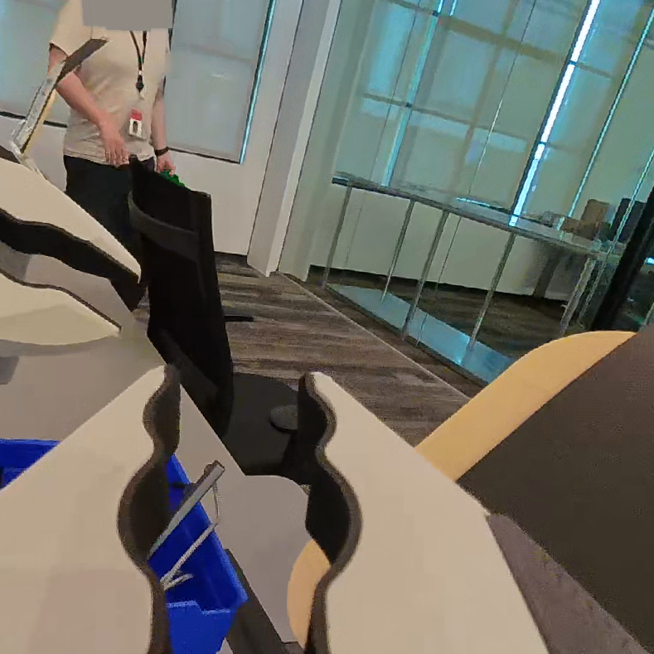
Relative to the camera, is the spot at [226, 511] nearer than the spot at [123, 610]?
Nope.

distance from the spot at [123, 610] to the spot at [147, 351]?
Around 121.7cm.

What is the distance between the camera and the spot at [559, 487]?
Approximately 31.9cm.

What distance separates the spot at [147, 351] from the camera?
The camera is 124.3cm from the spot at [147, 351].

Determine the distance from the spot at [559, 487] to the spot at [226, 511].
About 44.8cm, straight-line.

